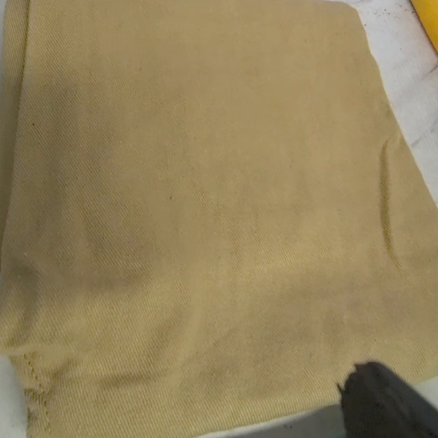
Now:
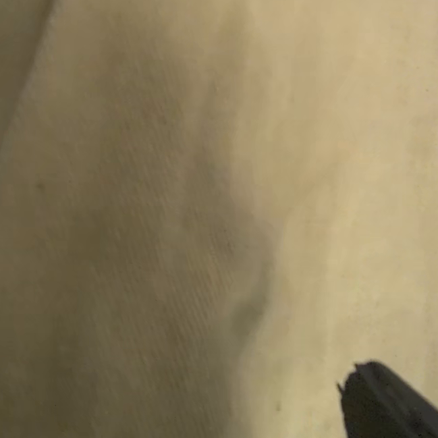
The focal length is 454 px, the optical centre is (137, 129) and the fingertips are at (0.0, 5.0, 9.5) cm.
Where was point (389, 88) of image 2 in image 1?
[215, 51]
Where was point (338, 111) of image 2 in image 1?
[180, 70]
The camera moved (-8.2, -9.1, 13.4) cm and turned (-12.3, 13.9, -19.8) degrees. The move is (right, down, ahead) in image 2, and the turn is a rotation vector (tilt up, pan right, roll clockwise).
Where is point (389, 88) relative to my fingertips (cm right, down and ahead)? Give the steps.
In image 1: (215, 51)
Lens distortion: small
Corrected for the turn = (215, 51) rotated by (12.3, -13.9, 19.8) degrees = (147, -37)
Shift in x = 147 - 389 = -242 px
Pixels from centre = 147 - 137 = 10 px
Depth = (focal length · move right - pixels from centre · move ahead) / shift = (454 · (-8.2) - 10 · 13.4) / (-242) = (-3722.8 - 134) / (-242) = -3856.8 / (-242) = 15.9 cm
Right of the camera = (x - centre x) · depth / focal length = (389 - 137) · 15.9 / 454 = 8.8 cm
Down from the camera = (y - centre y) · depth / focal length = (88 - 129) · 15.9 / 454 = -1.4 cm
Offset = (right, down, depth) - fingertips = (8.8, -1.4, 15.9) - (0.0, 5.0, 9.5) = (8.8, -6.4, 6.4) cm
Between the fingers? no
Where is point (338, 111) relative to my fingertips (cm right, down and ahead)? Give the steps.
In image 1: (180, 70)
Lens distortion: small
Corrected for the turn = (180, 70) rotated by (12.3, -13.9, 19.8) degrees = (106, -32)
Shift in x = 106 - 338 = -232 px
Pixels from centre = 106 - 137 = -31 px
Depth = (focal length · move right - pixels from centre · move ahead) / shift = (454 · (-8.2) - (-31) · 13.4) / (-232) = (-3722.8 - (-415.4)) / (-232) = -3307.4 / (-232) = 14.3 cm
Right of the camera = (x - centre x) · depth / focal length = (338 - 137) · 14.3 / 454 = 6.3 cm
Down from the camera = (y - centre y) · depth / focal length = (111 - 129) · 14.3 / 454 = -0.6 cm
Offset = (right, down, depth) - fingertips = (6.3, -0.6, 14.3) - (0.0, 5.0, 9.5) = (6.3, -5.6, 4.8) cm
Between the fingers? no
